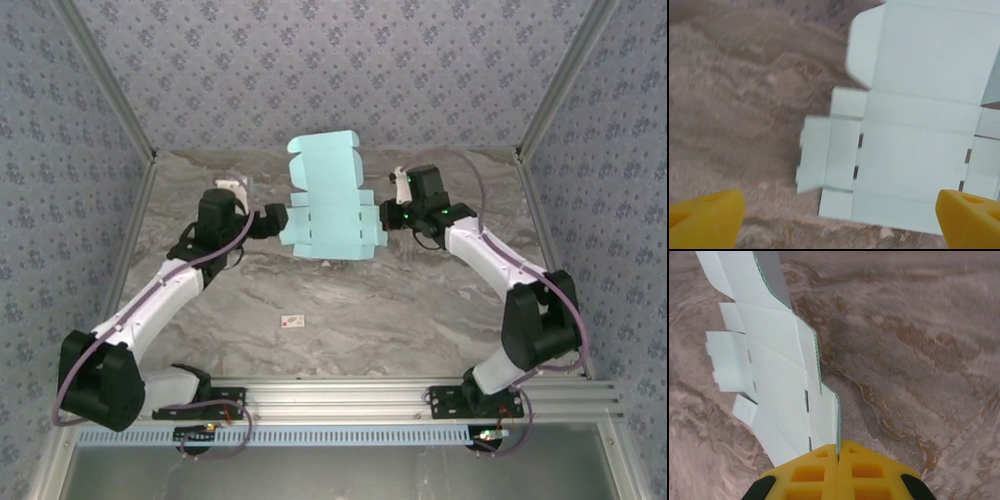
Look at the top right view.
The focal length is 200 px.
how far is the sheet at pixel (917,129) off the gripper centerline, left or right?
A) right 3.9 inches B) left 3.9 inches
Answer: A
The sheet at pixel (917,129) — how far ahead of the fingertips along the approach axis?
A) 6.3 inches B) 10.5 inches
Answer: A
